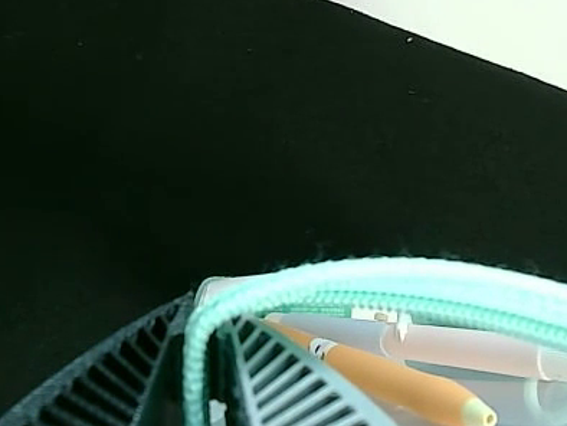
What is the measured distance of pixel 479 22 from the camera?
323mm

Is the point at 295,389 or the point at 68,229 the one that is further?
the point at 68,229

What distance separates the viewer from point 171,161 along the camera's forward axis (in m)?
0.271

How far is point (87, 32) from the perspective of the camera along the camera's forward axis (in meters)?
0.276

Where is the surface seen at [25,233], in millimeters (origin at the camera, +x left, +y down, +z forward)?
(101, 8, 250)

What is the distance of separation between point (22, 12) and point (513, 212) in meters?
0.233

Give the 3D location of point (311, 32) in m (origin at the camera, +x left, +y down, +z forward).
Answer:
(-0.013, -0.083, 0.302)

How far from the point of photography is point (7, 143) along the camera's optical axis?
25.7 cm

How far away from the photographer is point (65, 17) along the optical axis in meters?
0.275

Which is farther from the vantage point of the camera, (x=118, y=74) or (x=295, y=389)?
(x=118, y=74)

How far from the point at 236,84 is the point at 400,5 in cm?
9.0

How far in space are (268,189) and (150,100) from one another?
2.48 inches

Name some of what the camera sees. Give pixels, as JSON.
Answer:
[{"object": "white pen", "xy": [490, 353]}, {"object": "orange pen", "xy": [396, 386]}]

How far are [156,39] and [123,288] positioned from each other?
0.360 ft

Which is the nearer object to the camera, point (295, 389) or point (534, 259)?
point (295, 389)

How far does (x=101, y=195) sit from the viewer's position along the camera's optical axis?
26.1cm

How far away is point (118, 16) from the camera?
0.282 metres

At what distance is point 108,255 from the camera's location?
10.07 inches
